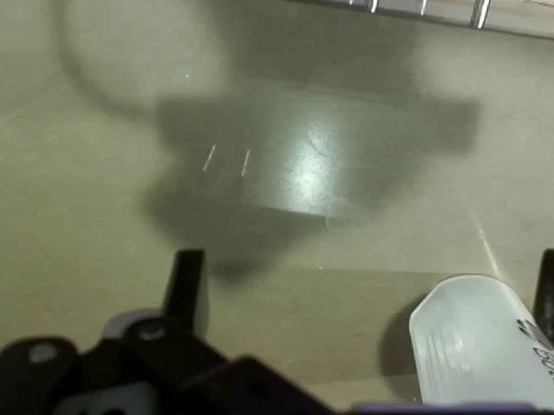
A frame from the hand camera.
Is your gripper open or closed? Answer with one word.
Open
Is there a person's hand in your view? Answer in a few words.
No, no hand is visible.
Looking at this photo, is the spot at pixel 83,52 or the spot at pixel 4,402 farther from where the picture was taken?
the spot at pixel 83,52
Does the spot @ 487,347 fall at a range of less than 7 inches from the camera?
no
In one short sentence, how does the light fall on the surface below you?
There is a bright glare spot on the surface, surrounded by darker shadows.
For this image, determine the depth of the spot at pixel 535,396. (Unit: inches)
10.9 inches
